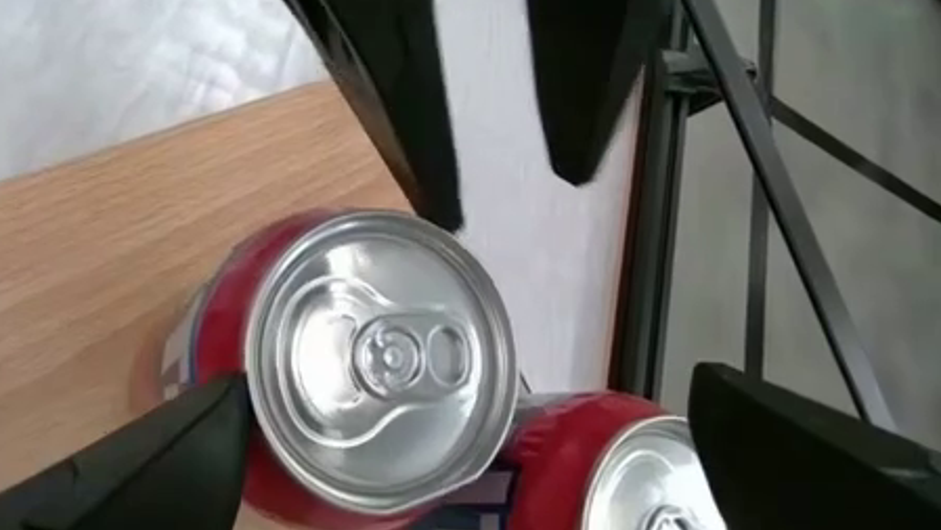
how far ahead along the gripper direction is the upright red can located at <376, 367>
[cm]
1.7 cm.
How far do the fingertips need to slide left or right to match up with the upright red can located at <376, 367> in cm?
1.6 cm to the left.
